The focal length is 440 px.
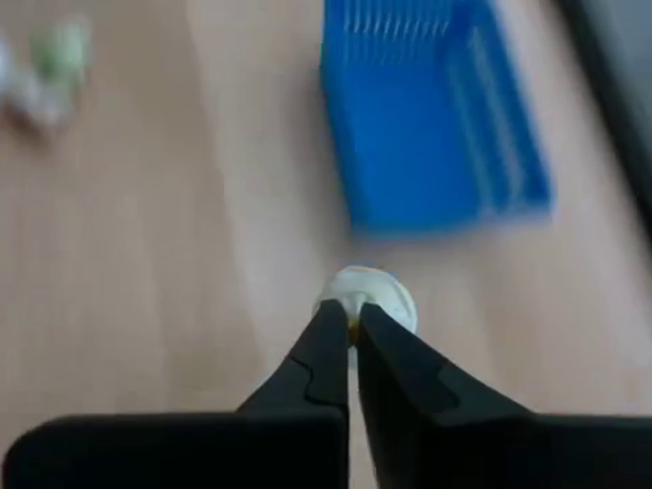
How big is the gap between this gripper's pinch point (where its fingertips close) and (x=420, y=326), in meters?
0.176

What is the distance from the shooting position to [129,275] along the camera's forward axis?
23.4cm

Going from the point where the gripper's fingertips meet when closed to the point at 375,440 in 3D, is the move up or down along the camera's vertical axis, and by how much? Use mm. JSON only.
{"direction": "down", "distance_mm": 19}

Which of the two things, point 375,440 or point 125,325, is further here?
point 125,325

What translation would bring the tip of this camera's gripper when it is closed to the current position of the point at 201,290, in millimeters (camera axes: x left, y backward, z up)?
(77, -134, -6)

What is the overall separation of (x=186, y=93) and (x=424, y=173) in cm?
16.4

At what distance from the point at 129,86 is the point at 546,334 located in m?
0.313

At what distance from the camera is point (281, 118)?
0.939 ft

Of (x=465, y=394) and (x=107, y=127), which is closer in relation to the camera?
(x=465, y=394)

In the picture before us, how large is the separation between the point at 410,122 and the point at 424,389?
273 mm

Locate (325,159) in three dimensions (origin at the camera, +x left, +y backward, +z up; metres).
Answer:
(0.001, -0.287, 0.055)

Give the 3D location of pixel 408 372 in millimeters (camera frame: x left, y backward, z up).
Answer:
(-13, -71, -21)

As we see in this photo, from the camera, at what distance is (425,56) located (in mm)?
303

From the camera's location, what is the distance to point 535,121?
0.350 meters

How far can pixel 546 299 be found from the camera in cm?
30.7

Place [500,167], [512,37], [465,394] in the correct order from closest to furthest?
1. [465,394]
2. [500,167]
3. [512,37]

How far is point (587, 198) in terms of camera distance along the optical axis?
342mm

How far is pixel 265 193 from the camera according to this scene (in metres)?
0.269

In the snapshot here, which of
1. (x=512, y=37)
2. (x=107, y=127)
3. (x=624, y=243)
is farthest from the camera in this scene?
(x=512, y=37)

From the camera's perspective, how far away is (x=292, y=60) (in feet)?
0.987

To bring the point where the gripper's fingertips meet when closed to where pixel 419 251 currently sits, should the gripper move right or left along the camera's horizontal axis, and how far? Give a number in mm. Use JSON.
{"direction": "right", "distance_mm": 53}

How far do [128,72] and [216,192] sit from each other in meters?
0.093

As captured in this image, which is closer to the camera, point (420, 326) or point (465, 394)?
point (465, 394)

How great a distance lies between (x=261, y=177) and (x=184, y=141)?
51 millimetres

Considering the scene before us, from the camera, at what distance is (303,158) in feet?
0.928

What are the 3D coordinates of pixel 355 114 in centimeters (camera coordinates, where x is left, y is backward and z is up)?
(-2.0, -30.2, 8.9)

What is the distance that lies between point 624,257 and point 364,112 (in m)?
0.226
